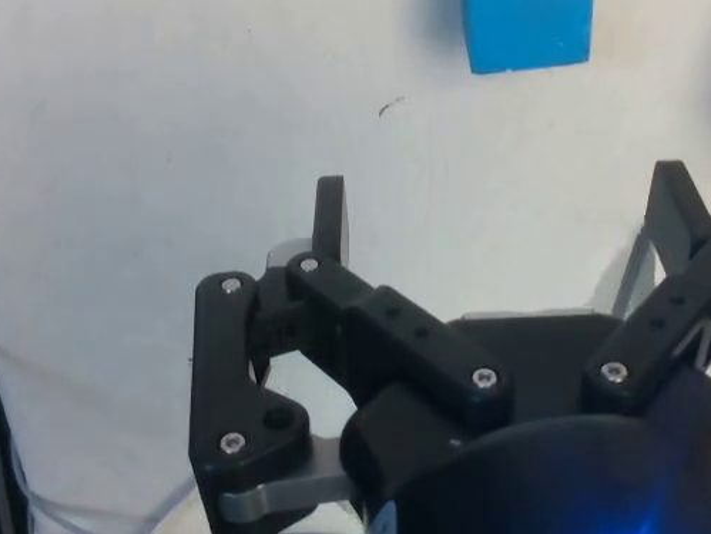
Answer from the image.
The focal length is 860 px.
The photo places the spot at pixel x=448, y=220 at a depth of 47.7 cm.
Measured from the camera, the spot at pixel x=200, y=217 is 48.1 cm away.
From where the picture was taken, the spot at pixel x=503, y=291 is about 50.6 cm away.
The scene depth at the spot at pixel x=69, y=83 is 43.6 cm.
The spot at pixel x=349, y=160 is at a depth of 45.6 cm.
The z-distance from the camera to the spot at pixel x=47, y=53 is 42.6 cm.
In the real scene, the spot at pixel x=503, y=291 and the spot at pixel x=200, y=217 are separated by 17.9 cm, point to point.
